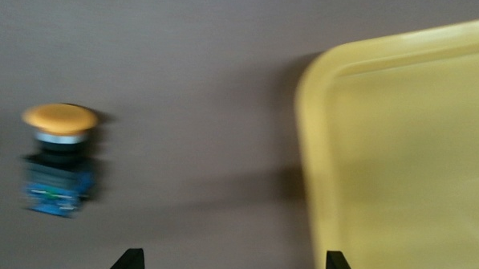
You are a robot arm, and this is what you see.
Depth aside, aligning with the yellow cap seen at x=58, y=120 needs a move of 12.4 cm to the left and 7.1 cm up.
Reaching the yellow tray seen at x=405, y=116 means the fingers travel 12.4 cm to the right, 7.4 cm up and 8.2 cm forward.
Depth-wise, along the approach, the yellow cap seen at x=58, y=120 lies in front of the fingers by 5.4 cm.
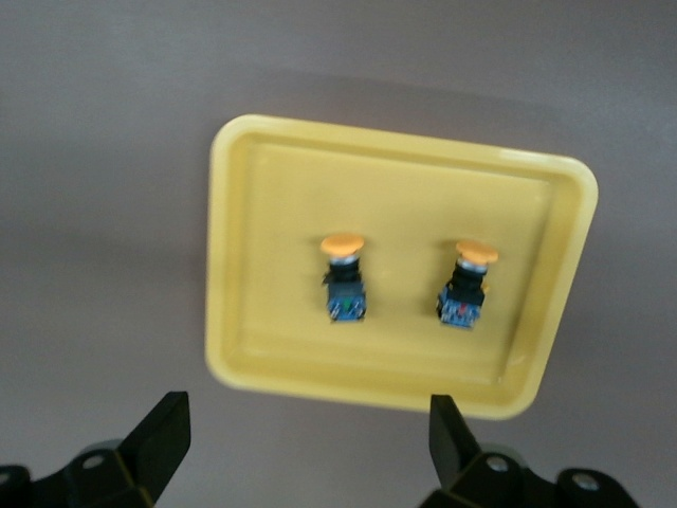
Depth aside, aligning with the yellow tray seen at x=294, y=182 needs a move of 3.0 cm to the left and 10.2 cm up.
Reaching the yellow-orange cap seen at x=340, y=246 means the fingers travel 1.2 cm to the right, 4.4 cm up and 20.8 cm forward.
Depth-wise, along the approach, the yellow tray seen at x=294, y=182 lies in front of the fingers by 23.2 cm.
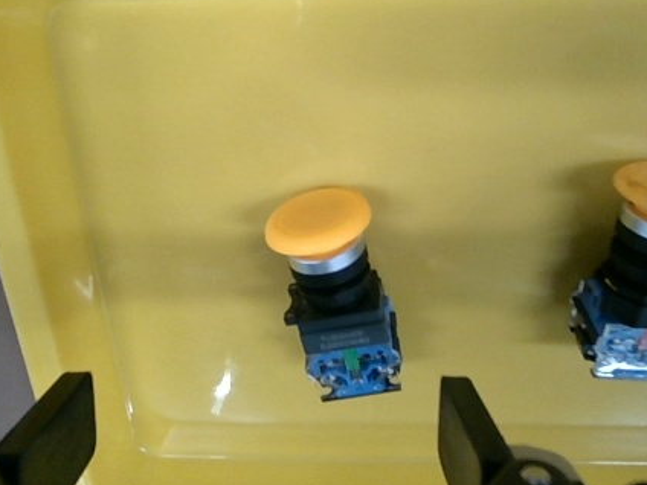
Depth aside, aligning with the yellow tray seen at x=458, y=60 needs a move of 6.3 cm to the right and 9.5 cm up.
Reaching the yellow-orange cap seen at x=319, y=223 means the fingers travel 1.4 cm to the right, 3.7 cm up and 5.0 cm forward.
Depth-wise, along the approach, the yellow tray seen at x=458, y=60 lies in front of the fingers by 5.7 cm.
